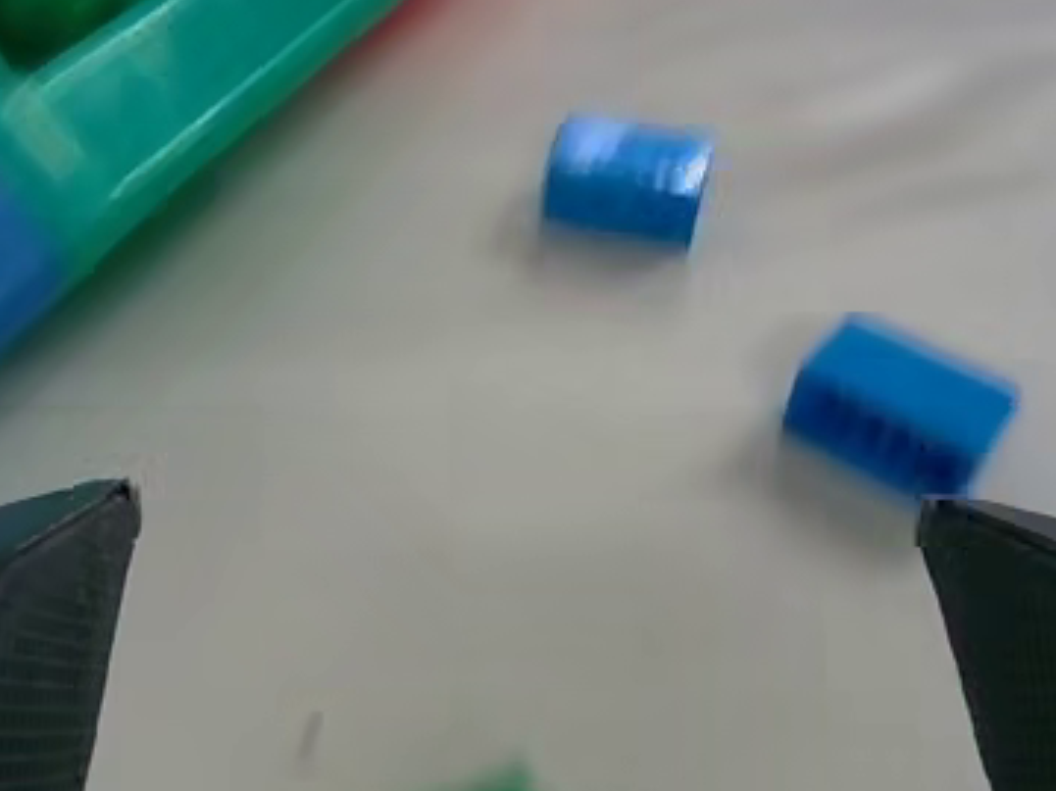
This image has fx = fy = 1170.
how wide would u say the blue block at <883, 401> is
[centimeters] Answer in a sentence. It's about 3.1 cm across.
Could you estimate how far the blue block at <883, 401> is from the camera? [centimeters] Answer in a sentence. It's 18.5 cm away.
